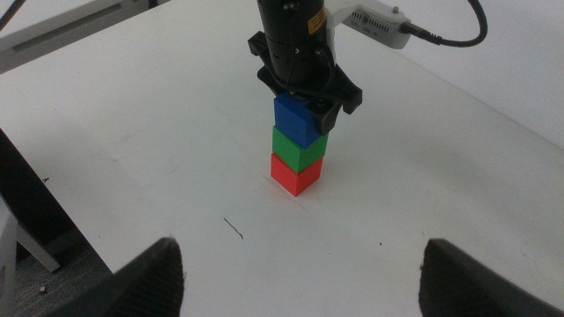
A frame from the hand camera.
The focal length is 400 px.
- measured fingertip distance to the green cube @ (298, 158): 0.36 m
